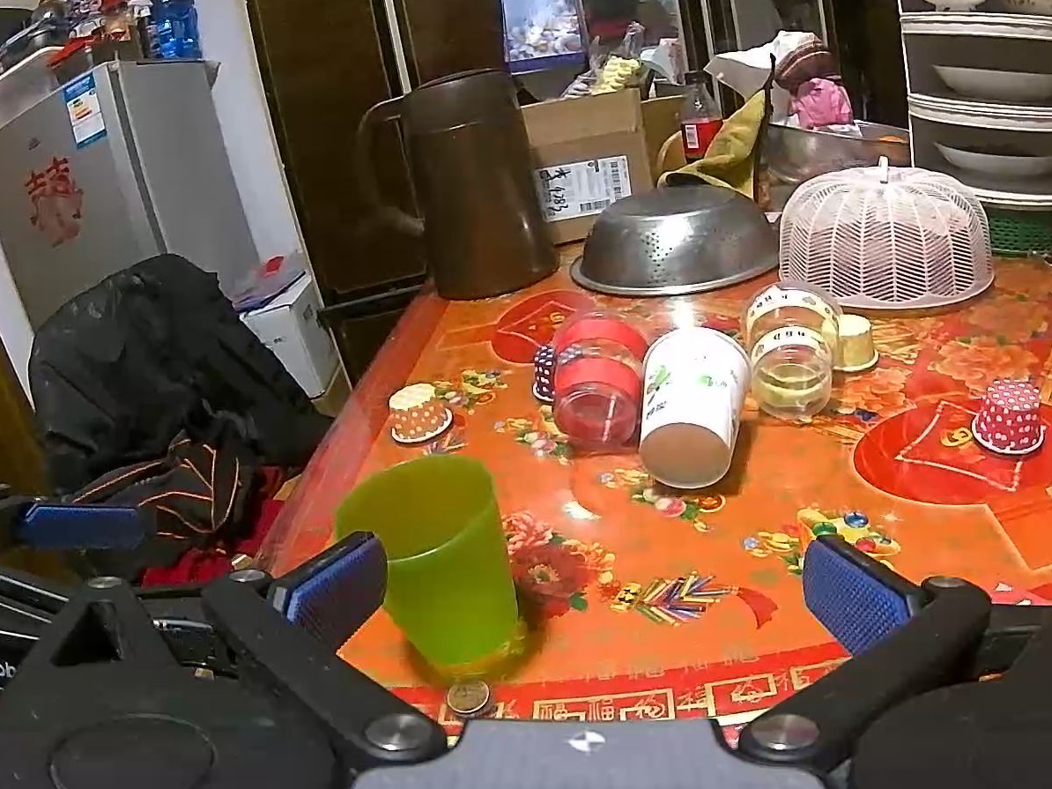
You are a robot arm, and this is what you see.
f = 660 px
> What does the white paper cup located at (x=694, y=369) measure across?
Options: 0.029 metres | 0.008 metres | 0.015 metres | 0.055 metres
0.055 metres
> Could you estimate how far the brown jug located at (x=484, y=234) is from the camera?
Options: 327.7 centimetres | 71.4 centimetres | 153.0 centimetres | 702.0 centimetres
71.4 centimetres
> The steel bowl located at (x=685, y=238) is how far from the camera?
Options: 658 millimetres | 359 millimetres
658 millimetres
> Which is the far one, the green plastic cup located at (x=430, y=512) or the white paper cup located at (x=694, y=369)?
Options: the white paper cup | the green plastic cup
the white paper cup
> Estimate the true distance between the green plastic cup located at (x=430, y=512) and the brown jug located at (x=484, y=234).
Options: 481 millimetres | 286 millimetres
481 millimetres
